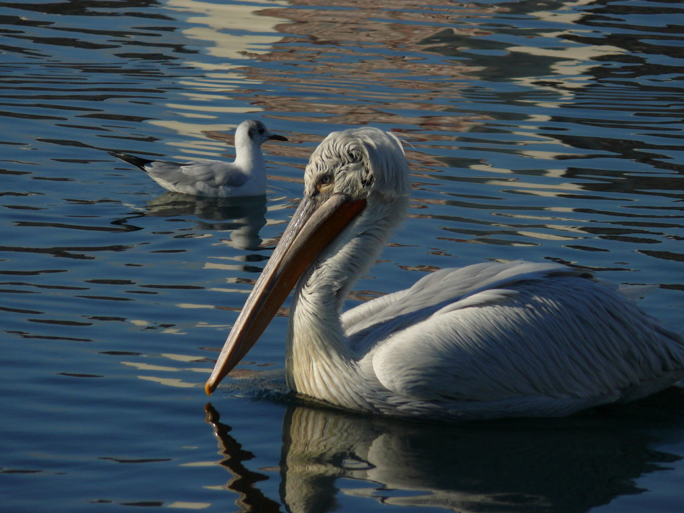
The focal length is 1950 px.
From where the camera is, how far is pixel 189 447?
6973 millimetres

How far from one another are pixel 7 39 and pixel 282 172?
10401 millimetres

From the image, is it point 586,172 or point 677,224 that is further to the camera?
point 586,172

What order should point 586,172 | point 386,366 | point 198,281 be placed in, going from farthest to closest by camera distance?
1. point 586,172
2. point 198,281
3. point 386,366

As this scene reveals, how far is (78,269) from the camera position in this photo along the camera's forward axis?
10.8 meters

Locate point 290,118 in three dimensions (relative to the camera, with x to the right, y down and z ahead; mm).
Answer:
(-500, -1342, 18985)

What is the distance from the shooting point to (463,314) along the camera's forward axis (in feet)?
24.4

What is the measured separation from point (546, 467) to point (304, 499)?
102 centimetres

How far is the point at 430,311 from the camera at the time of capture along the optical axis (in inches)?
300

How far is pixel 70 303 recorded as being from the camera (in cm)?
978

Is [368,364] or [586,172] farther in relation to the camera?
[586,172]

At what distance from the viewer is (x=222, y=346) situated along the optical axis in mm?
8938

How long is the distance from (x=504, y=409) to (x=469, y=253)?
13.2 ft

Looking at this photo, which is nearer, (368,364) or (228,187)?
(368,364)

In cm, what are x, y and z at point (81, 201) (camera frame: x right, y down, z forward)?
(-183, -39, 1364)

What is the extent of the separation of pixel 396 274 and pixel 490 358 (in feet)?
11.6

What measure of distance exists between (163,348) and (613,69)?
15811 mm

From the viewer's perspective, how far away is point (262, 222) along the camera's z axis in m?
13.7

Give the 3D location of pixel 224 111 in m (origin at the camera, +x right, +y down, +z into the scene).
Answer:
(-1.18, -1.46, 19.56)

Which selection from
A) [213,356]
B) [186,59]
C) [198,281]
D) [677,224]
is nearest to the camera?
[213,356]

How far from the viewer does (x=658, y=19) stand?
1153 inches

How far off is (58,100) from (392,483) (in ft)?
44.4

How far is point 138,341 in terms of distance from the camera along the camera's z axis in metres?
8.88
